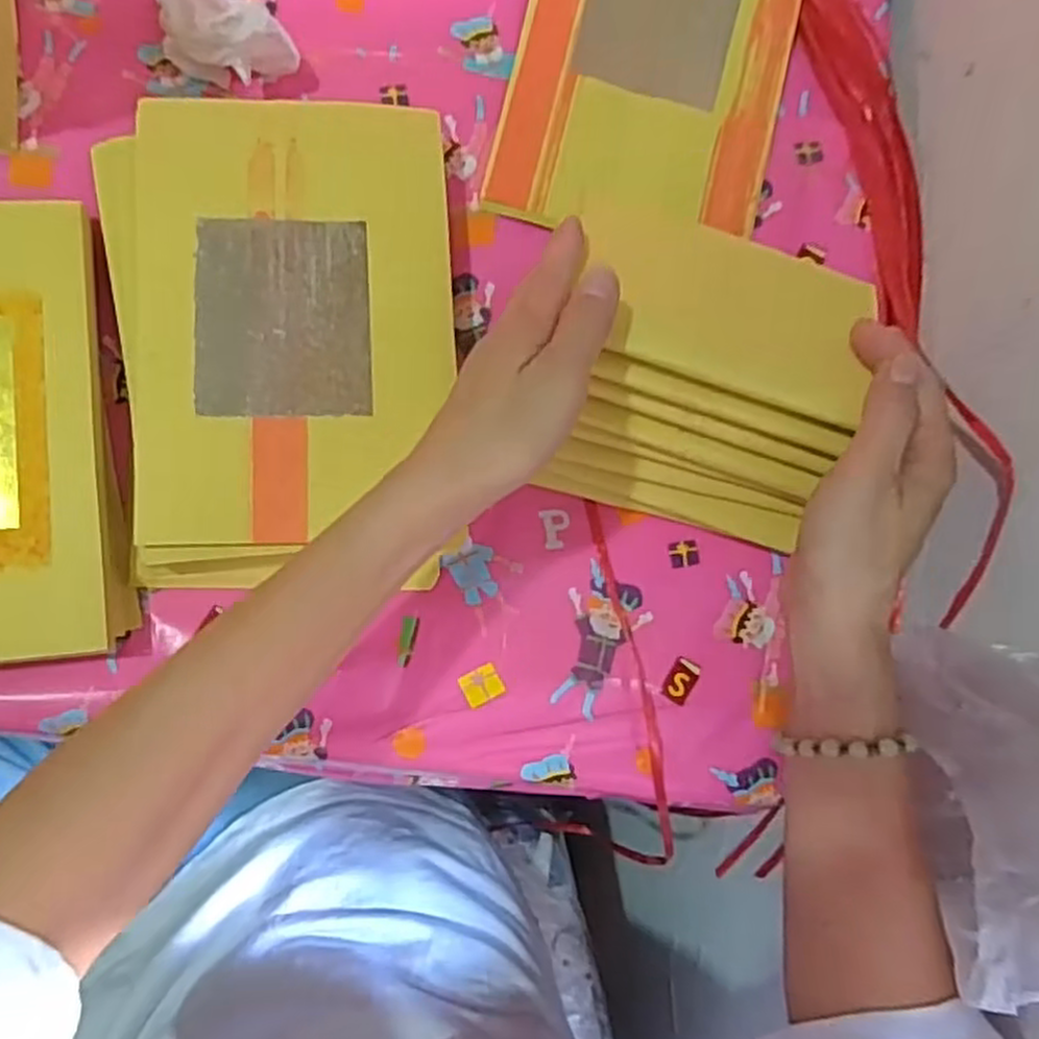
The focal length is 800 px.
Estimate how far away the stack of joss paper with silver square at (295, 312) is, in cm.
42.0
